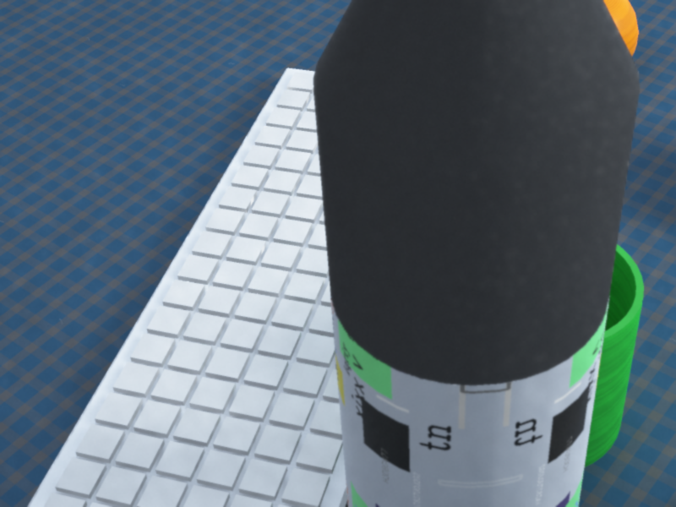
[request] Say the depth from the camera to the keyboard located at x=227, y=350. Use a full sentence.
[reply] Along the camera's viewing axis, the keyboard located at x=227, y=350 is 0.534m out.
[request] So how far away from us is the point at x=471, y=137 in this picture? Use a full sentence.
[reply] The distance between the camera and the point at x=471, y=137 comes out to 0.275m.
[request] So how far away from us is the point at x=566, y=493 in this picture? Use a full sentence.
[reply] From the viewpoint of this photo, the point at x=566, y=493 is 0.390m away.
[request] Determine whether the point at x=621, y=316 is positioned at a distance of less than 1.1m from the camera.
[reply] Yes.
